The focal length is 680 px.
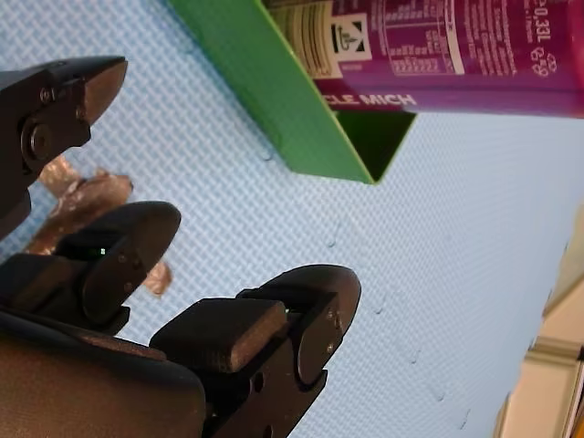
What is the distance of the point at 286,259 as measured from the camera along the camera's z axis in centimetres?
26.7

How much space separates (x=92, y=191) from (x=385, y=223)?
0.153m

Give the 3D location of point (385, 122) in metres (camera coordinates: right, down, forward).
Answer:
(0.049, -0.027, 0.255)

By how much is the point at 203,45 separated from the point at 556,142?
32.0 cm

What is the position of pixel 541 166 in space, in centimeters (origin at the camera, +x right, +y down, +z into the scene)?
(19.8, -1.7, 42.5)

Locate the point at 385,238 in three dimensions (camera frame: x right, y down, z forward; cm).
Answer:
(5.9, 2.3, 30.9)

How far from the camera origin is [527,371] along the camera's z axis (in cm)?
100.4

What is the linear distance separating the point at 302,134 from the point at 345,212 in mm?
63

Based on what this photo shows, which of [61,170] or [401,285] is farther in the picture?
[401,285]

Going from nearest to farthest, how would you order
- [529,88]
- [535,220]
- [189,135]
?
[529,88] < [189,135] < [535,220]

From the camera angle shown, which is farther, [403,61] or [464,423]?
[464,423]

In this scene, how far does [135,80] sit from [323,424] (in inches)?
7.16

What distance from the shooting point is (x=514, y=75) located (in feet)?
0.542

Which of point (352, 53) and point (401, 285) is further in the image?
point (401, 285)

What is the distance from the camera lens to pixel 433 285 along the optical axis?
342mm

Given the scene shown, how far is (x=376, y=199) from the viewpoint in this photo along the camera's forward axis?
11.88 inches

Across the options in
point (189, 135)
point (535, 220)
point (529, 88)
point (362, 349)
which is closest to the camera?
point (529, 88)

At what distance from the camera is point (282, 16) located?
0.716 feet

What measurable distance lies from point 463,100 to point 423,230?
0.153m

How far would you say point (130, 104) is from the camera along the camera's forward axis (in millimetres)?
214

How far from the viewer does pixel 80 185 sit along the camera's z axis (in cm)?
20.2

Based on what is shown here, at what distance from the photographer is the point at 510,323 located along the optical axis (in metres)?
0.417

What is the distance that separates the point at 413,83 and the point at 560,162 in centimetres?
31.7
